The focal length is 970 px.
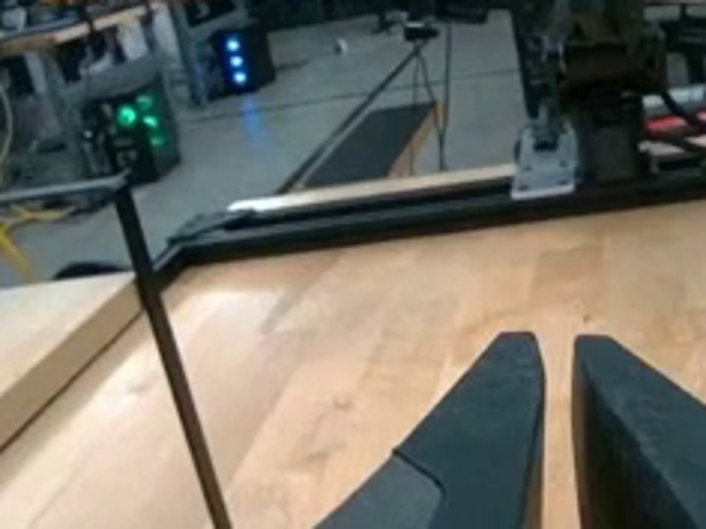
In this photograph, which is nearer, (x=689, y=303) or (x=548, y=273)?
(x=689, y=303)

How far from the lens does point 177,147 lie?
4923mm

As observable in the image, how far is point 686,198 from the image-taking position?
2.374 ft

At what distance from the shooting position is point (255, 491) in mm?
480

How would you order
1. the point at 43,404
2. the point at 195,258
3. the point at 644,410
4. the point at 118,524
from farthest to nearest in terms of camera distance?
1. the point at 195,258
2. the point at 118,524
3. the point at 43,404
4. the point at 644,410

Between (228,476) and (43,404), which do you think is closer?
(43,404)

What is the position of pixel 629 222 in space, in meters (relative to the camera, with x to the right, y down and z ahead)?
(0.207, -0.031, 0.704)

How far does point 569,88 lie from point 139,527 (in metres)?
0.454

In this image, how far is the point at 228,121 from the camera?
5276 mm

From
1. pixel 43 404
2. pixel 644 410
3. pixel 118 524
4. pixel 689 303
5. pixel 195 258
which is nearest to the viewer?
pixel 644 410

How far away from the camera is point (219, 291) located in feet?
2.519

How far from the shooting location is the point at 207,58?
17.253 ft

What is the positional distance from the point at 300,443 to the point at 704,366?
21.3 centimetres

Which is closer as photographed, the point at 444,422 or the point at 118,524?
the point at 444,422

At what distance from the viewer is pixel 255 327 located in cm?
67.8

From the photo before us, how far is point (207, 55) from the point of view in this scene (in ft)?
17.229

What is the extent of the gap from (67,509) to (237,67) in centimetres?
490.1

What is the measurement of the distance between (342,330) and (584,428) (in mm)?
548

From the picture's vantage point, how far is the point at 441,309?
633 mm

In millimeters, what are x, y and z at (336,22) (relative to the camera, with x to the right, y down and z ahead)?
(-79, -1301, 5187)

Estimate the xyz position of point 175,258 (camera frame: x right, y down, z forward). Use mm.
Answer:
(-145, -6, 828)

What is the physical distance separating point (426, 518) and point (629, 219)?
67.8cm

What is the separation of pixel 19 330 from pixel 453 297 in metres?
0.377
